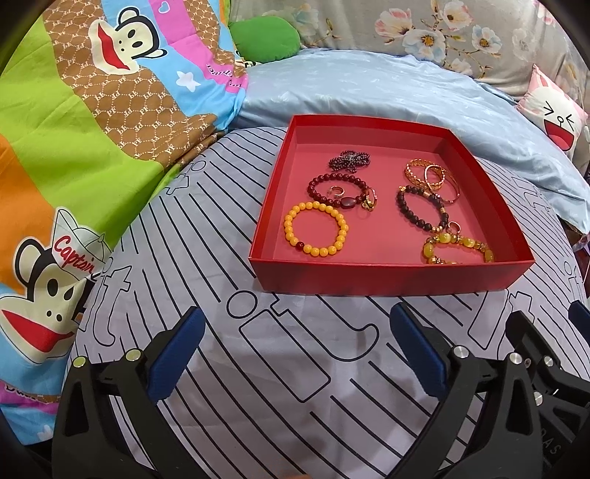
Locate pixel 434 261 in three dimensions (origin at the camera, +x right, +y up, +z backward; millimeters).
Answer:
(123, -19, -173)

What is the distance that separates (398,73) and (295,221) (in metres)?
0.72

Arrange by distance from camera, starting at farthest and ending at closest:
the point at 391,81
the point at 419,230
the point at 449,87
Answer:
1. the point at 449,87
2. the point at 391,81
3. the point at 419,230

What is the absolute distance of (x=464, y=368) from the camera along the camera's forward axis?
0.05 meters

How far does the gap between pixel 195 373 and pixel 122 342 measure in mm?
88

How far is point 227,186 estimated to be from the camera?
0.891 ft

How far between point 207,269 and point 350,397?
6.38 inches

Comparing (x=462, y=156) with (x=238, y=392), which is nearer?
(x=238, y=392)

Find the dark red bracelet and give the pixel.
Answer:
(341, 191)

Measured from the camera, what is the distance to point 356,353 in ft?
0.47

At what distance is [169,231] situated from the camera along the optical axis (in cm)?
23.2

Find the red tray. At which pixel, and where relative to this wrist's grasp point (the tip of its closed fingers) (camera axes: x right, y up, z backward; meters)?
(387,278), offset (0.062, 0.009, -0.011)

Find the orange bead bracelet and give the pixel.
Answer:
[315,228]

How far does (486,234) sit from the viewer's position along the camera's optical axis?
18.6 centimetres

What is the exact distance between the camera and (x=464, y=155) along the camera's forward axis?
0.734 ft

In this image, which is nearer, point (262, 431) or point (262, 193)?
point (262, 431)

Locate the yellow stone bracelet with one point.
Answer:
(457, 250)

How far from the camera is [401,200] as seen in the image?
0.22 metres

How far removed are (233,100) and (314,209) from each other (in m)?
0.34

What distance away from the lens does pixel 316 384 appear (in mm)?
134

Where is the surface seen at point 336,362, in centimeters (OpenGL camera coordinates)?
(2.9, -8.7, -14.3)

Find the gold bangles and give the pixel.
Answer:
(433,178)

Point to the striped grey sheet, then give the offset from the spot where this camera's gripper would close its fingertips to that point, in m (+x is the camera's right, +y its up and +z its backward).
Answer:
(229, 368), offset (-0.049, -0.061, -0.013)
